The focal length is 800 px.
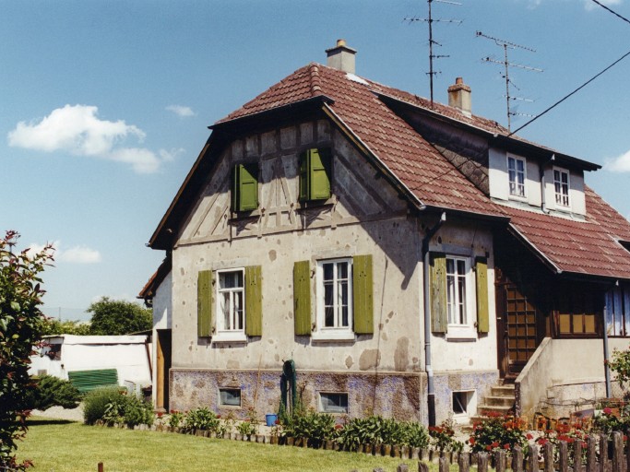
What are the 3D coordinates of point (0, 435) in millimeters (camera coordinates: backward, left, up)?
(-8928, 3496, -2219)

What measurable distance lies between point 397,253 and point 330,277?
2.08m

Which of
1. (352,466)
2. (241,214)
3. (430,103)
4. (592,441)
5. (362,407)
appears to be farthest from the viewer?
(430,103)

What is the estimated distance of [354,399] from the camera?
17.7m

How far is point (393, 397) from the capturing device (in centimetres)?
1697

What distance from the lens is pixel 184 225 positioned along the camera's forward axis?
22491mm

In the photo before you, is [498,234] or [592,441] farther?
[498,234]

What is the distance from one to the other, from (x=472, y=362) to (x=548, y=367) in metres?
1.68

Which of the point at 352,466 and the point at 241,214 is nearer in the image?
the point at 352,466

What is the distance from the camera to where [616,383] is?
812 inches

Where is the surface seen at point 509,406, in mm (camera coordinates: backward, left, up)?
(-17743, -4304, -3763)

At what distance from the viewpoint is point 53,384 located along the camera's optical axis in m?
21.5

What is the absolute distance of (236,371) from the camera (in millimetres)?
20363

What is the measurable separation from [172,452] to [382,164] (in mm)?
7327

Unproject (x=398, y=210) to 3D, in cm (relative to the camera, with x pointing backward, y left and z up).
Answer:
(-1739, -182, 55)

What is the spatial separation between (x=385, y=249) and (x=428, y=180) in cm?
199

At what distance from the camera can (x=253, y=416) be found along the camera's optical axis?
63.9 feet

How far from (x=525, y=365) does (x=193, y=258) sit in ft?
30.3

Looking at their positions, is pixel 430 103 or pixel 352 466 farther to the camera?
pixel 430 103

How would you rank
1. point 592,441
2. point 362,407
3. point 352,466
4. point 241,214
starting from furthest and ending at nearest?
point 241,214, point 362,407, point 352,466, point 592,441

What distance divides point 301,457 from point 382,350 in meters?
4.37

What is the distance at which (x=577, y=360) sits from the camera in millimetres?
19161

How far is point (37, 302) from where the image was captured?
921 cm
